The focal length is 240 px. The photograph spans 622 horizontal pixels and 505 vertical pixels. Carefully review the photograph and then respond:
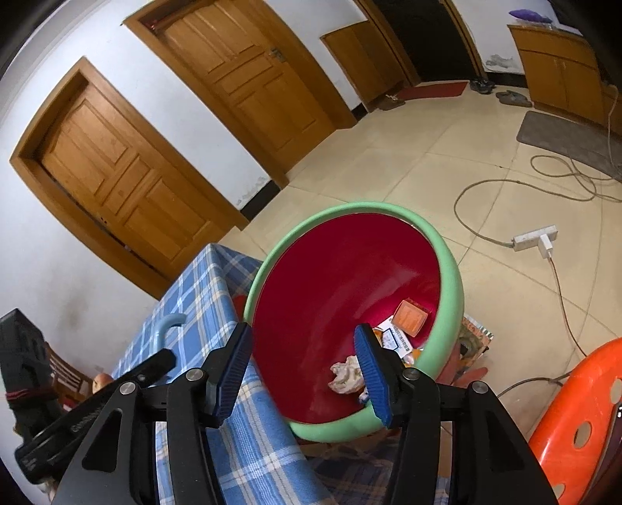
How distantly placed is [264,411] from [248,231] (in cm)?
167.8

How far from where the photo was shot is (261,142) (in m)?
1.802

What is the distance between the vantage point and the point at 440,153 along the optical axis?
3.394ft

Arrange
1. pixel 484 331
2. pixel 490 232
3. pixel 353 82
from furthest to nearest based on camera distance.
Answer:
pixel 353 82 > pixel 490 232 > pixel 484 331

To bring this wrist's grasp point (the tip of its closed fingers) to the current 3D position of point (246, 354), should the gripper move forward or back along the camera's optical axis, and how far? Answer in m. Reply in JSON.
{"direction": "back", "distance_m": 0.025}

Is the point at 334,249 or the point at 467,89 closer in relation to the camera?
the point at 334,249

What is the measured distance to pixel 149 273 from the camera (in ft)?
5.627

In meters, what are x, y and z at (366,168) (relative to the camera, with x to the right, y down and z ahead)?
(0.369, -0.594, 1.343)

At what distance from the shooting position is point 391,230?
0.818 ft

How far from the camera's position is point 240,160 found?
5.255ft

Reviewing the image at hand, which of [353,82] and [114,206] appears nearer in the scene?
[114,206]

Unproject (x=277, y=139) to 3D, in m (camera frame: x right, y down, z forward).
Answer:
(-0.243, -1.091, 1.860)

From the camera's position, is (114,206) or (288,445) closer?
(288,445)

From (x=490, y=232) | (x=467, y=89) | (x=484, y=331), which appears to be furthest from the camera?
(x=467, y=89)

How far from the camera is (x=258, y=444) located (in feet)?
0.464

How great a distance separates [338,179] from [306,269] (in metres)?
1.270

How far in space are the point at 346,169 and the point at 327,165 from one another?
247 millimetres

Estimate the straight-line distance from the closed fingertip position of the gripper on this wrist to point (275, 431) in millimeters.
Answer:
89

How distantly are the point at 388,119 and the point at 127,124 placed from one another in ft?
6.748

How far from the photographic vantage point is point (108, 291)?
143.1 centimetres

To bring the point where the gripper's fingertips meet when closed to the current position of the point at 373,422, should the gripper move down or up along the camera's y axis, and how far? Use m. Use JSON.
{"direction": "down", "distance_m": 0.062}

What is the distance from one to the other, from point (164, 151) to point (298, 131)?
1.170m

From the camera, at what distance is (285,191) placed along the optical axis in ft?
5.880

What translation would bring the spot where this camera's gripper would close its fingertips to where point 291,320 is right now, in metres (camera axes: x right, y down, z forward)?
(-0.021, 0.041, 0.209)

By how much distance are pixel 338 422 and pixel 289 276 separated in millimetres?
214

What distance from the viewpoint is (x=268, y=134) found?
180.0 cm

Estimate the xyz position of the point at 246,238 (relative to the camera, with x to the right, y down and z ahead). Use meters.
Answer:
(-0.432, -0.199, 1.699)
